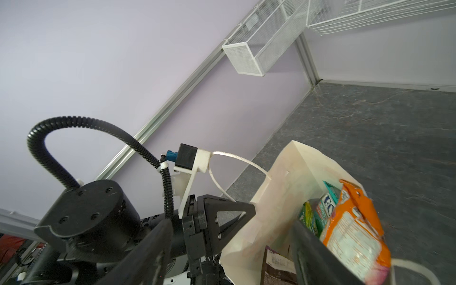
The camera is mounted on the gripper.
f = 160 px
In gripper-forward terms, how far away is the spot located at (278, 269) from the tips?
8 cm
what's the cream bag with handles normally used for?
carrying shopping or other items
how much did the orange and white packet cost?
can't tell from the photo
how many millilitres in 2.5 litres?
2.5 litres is 2500 millilitres.
For alignment with the spot located at (278, 269), is a rightward move of the end effector required? Reply YES or NO.
YES
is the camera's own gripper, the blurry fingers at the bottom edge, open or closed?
open
